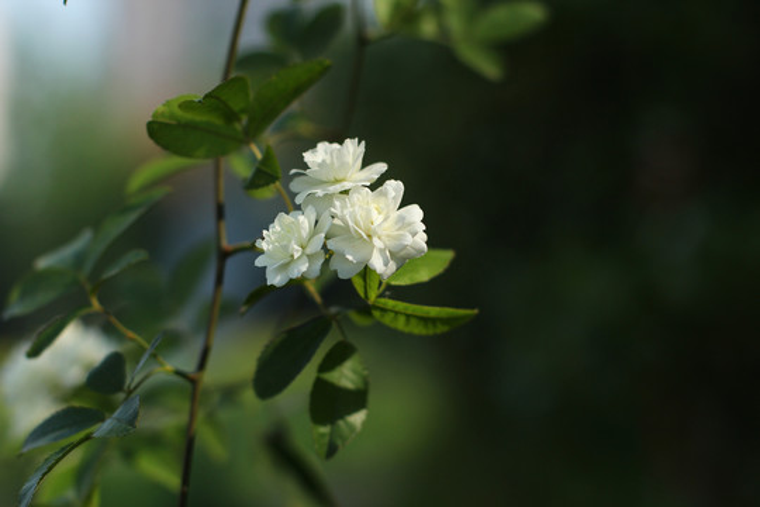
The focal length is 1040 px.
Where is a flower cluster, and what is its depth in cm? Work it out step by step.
Position in the image: (341, 220)
Edge pixels: (256, 244), (418, 206)
Apparent size = √((418 - 256)² + (244 - 206)²) = 166 px
Real size ≈ 4.3 cm
Distance from the camera = focal length × real size / apparent size = 1040 × 4.3 / 166 = 26.9 cm
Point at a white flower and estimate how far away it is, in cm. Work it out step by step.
Position in the image: (375, 231)
Edge pixels: (330, 261), (421, 210)
Apparent size = √((421 - 330)² + (261 - 210)²) = 104 px
Real size ≈ 2.7 cm
Distance from the camera = focal length × real size / apparent size = 1040 × 2.7 / 104 = 27.0 cm
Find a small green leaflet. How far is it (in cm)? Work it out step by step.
Position in the image: (338, 399)
Edge pixels: (328, 458), (348, 342)
Apparent size = √((348 - 328)² + (458 - 342)²) = 118 px
Real size ≈ 3.3 cm
Distance from the camera = focal length × real size / apparent size = 1040 × 3.3 / 118 = 29.1 cm
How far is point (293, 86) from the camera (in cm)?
29.5
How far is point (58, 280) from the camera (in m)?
0.37
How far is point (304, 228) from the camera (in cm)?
26.7
